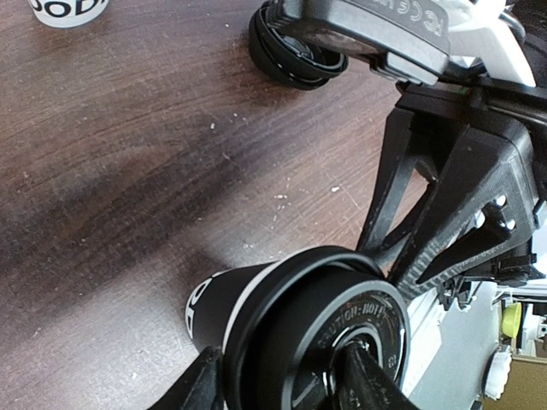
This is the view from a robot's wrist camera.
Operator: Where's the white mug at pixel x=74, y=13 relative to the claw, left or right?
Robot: left
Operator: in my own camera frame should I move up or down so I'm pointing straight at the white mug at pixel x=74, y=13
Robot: In the picture, up.
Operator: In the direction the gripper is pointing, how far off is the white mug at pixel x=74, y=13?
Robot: I'd say 10.1 centimeters.
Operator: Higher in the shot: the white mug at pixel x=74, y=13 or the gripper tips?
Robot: In the shot, the white mug at pixel x=74, y=13 appears higher than the gripper tips.
